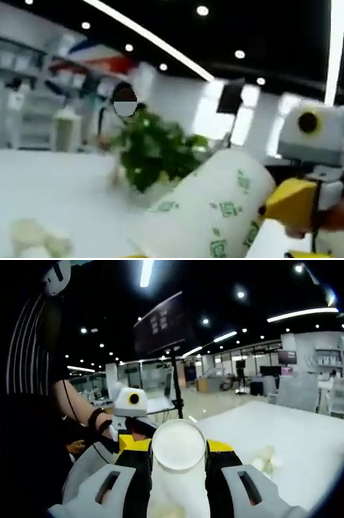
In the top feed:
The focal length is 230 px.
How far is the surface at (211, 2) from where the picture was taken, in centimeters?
About 311.6 cm from the camera.
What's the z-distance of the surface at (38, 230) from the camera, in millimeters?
316 mm or so.
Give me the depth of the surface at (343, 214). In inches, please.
Estimated at 7.7 in.
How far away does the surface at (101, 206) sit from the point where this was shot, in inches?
Roughly 26.1 in.
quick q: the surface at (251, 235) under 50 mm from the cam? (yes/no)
no
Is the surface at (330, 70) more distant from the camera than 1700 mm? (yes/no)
yes
